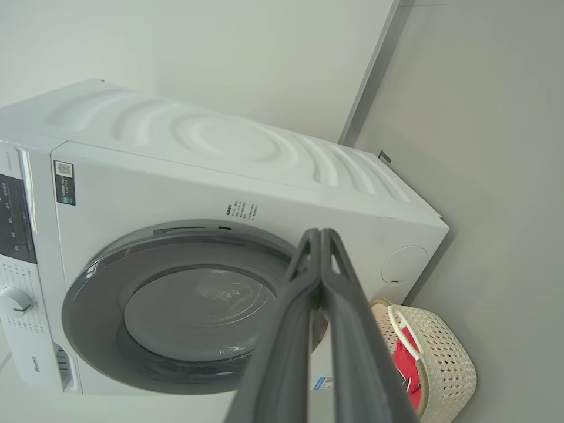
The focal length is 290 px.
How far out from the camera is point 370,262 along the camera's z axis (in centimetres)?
51.6

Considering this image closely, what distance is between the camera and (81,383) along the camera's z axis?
615mm

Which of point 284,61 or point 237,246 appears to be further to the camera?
point 284,61

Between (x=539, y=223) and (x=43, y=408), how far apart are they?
4.987 ft

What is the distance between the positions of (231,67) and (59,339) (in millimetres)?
776

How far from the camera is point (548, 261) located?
0.381m

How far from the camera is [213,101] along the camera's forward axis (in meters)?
0.917

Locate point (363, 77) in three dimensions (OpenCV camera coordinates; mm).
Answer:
(255, -419, 912)

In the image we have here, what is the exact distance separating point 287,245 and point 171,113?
37.0 cm

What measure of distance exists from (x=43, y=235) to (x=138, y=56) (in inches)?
24.21

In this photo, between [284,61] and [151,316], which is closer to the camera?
[151,316]

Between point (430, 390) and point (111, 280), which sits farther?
point (111, 280)

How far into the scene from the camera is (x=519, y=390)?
36.5 centimetres

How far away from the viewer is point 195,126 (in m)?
0.597

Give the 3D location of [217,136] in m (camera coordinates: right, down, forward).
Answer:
(-0.126, -0.148, 0.595)

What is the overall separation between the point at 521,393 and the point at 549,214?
27.3 cm

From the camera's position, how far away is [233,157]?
531 millimetres

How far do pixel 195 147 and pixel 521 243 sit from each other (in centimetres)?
56.9

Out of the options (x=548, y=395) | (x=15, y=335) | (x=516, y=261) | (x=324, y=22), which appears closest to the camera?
(x=548, y=395)

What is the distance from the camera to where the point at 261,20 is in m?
0.818

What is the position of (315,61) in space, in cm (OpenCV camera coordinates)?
(10.1, -44.3, 87.8)

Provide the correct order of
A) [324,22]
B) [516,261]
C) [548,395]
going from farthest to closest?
[324,22] > [516,261] > [548,395]

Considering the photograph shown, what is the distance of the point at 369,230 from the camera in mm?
486
